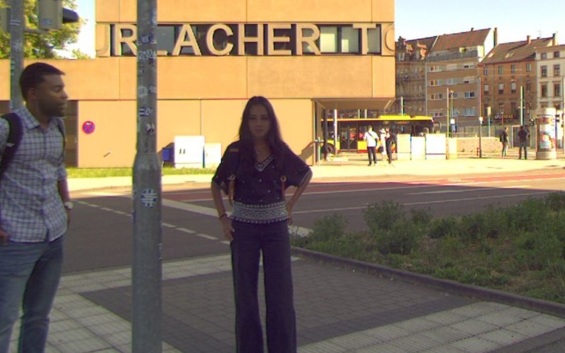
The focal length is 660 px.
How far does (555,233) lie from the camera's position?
23.8ft

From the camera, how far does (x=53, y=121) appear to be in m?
3.77

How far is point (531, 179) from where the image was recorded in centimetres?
1866

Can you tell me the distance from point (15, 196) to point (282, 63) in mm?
25691

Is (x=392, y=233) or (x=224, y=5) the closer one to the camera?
(x=392, y=233)

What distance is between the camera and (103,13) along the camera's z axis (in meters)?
29.6

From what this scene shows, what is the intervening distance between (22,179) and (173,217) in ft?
24.8

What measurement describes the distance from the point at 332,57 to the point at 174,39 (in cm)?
684

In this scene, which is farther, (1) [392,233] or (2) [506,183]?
(2) [506,183]

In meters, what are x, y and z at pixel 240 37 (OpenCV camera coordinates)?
(-1.76, -5.83, 29.12)

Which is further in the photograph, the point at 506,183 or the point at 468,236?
the point at 506,183

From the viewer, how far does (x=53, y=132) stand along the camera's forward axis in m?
3.85

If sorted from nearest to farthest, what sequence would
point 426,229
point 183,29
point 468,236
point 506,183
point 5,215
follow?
point 5,215, point 468,236, point 426,229, point 506,183, point 183,29

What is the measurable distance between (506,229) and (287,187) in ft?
17.9

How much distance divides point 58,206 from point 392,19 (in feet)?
85.4

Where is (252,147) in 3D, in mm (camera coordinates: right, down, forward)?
(-168, -166, 3956)

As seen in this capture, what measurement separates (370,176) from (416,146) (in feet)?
59.9

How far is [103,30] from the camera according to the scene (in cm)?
2968

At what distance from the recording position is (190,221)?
35.5 feet

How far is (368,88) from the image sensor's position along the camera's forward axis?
1123 inches

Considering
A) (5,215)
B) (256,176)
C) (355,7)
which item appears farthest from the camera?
(355,7)

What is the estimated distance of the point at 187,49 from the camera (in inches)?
1159

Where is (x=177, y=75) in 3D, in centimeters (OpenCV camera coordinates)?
(-442, -420, 2941)
